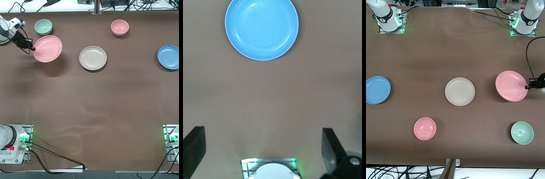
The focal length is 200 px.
What about the blue plate at 262,22, within 90cm of the jaw tips? Yes.
